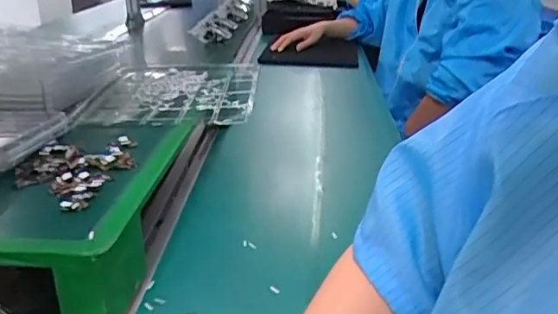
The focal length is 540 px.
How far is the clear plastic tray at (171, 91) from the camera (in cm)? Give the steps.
Edge pixels: (103, 95), (255, 94)
True size ≈ 22.8 cm
Size in the image = √((255 − 103)² + (95 − 94)²) = 152 px
Distance = focal length × true size ÷ size in the image = 540 × 22.8 ÷ 152 = 81.0 cm
